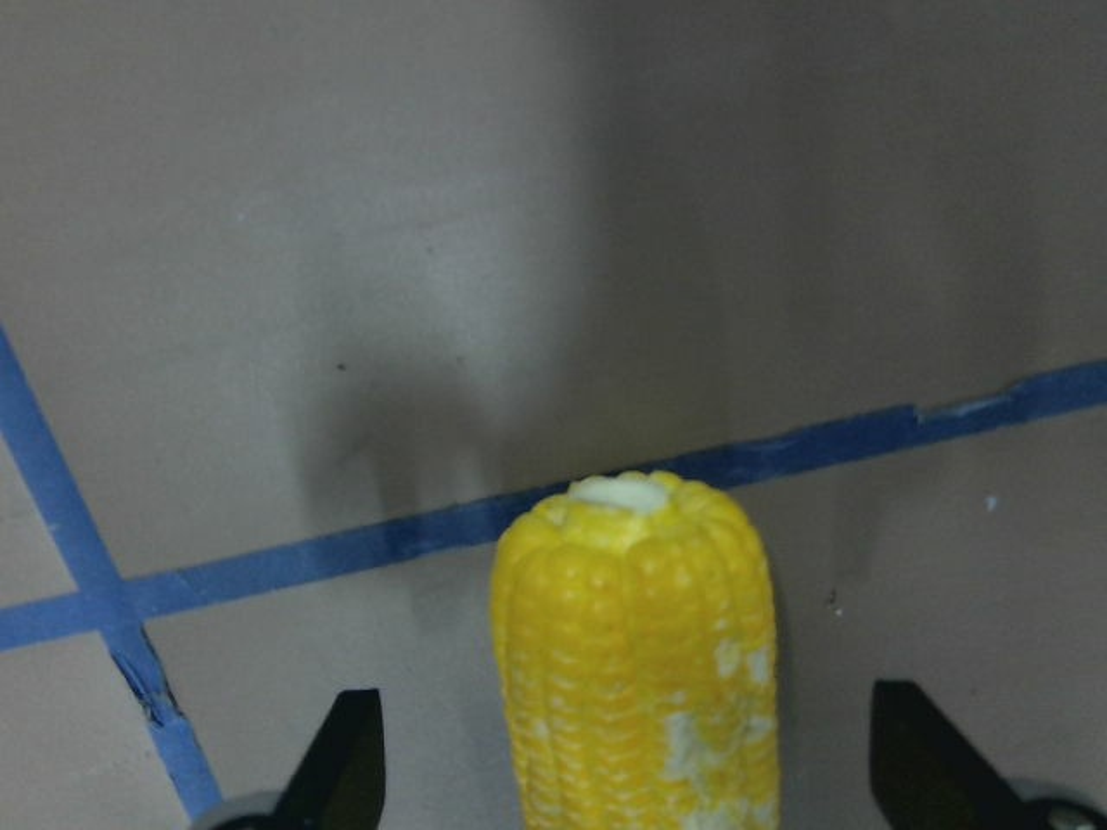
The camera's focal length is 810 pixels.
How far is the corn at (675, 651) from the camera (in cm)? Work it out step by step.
Physical span ≈ 5.3 cm
Endpoints: (496, 656), (774, 649)
Span in pixels = sqrt((774 - 496)^2 + (656 - 649)^2) = 278 px
Distance from the camera = focal length * physical span / span in pixels = 810 * 5.3 / 278 = 15.4 cm
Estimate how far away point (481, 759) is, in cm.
20.0
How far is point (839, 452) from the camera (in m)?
0.177
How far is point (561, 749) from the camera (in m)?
0.151
